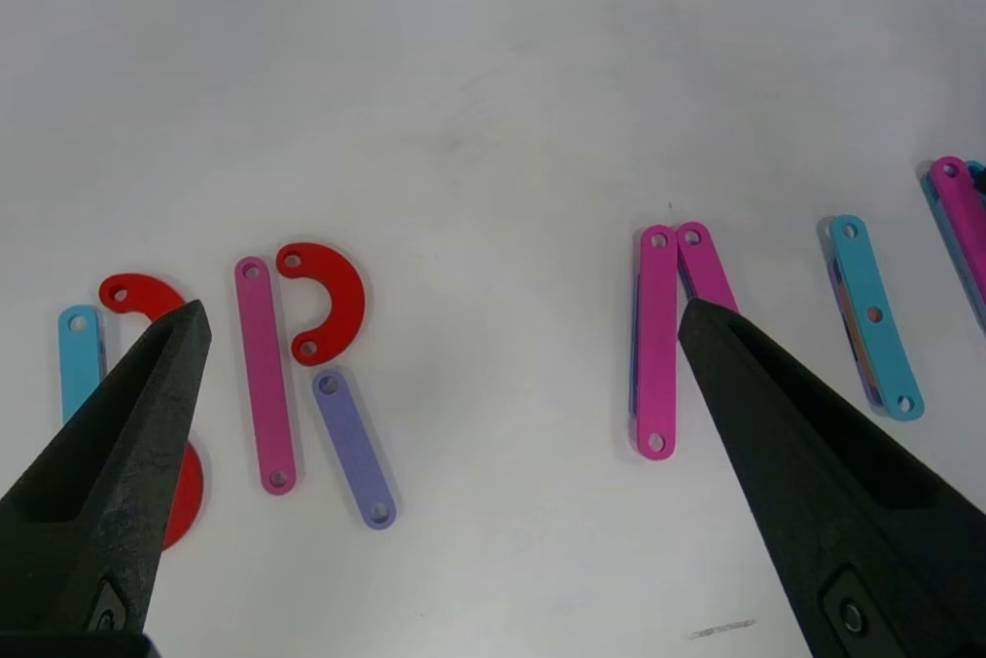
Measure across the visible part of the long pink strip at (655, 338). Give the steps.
Physical span ~ 13.0 cm
Edge pixels: (654, 458), (657, 226)
Span in pixels = sqrt((657 - 654)**2 + (458 - 226)**2) = 232 px
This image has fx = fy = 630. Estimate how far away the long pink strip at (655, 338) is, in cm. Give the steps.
Distance from the camera = focal length * physical span / span in pixels = 630 * 13.0 / 232 = 35.3 cm
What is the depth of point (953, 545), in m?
0.070
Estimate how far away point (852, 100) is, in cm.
38.7
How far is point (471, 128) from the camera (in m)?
0.375
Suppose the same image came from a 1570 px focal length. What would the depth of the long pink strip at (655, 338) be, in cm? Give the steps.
Distance from the camera = focal length * physical span / span in pixels = 1570 * 13.0 / 232 = 88.0 cm
